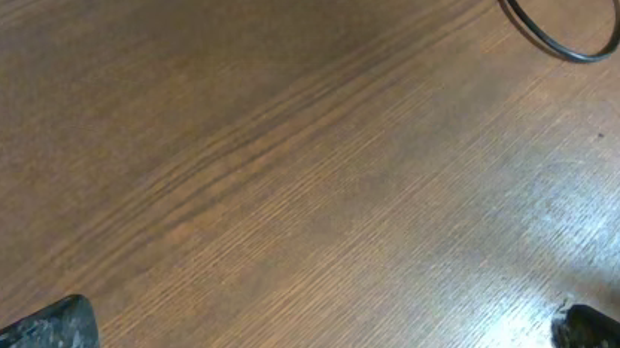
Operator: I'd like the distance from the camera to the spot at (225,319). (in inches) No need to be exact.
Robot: It's roughly 11 inches from the lens.
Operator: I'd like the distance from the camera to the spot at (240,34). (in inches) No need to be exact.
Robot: It's roughly 13 inches from the lens.
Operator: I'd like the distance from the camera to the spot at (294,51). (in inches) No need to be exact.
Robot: It's roughly 13 inches from the lens.
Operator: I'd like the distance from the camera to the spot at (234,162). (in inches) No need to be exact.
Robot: It's roughly 12 inches from the lens.
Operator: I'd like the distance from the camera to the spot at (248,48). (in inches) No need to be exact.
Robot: It's roughly 13 inches from the lens.
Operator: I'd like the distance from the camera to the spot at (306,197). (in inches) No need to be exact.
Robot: It's roughly 12 inches from the lens.
